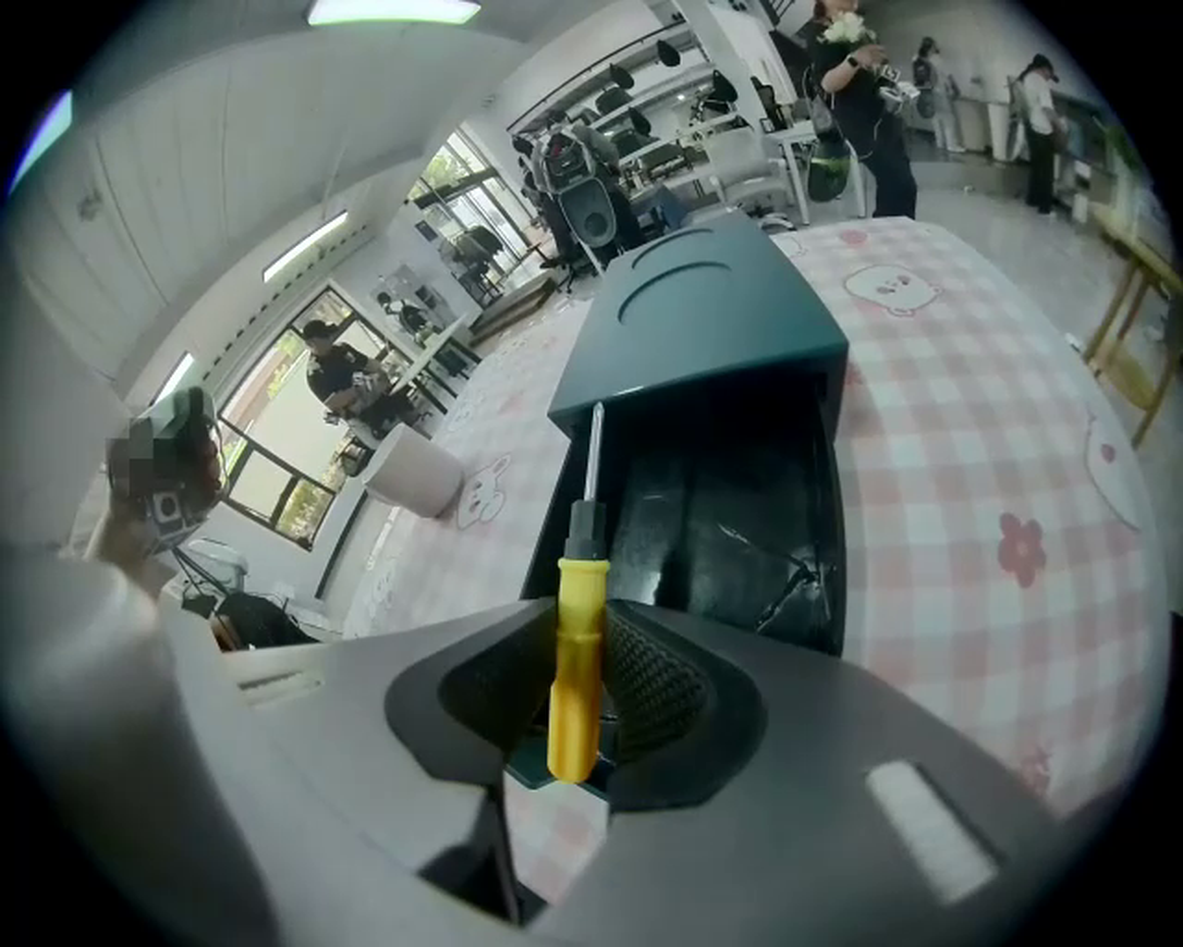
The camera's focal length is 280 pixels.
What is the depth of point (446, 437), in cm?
44.4
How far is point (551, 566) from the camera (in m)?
0.14
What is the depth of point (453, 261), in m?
4.44
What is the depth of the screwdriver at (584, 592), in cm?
10.3
